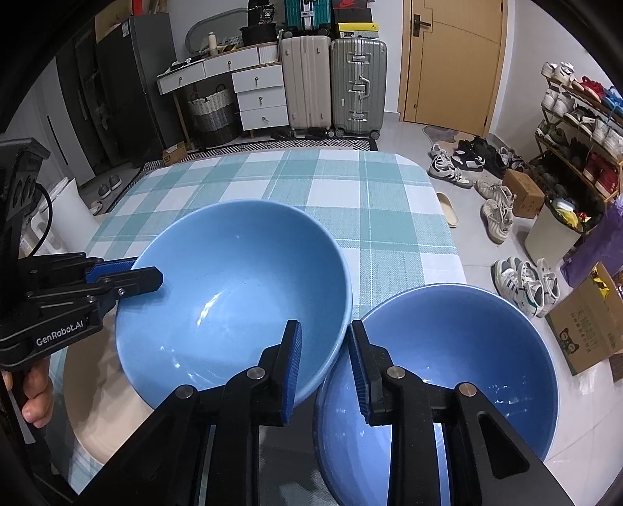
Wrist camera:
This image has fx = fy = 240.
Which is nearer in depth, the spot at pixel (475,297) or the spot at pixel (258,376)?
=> the spot at pixel (258,376)
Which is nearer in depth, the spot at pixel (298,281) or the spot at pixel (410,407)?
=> the spot at pixel (410,407)
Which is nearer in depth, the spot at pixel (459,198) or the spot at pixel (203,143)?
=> the spot at pixel (459,198)
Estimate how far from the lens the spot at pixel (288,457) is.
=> 16.5 cm
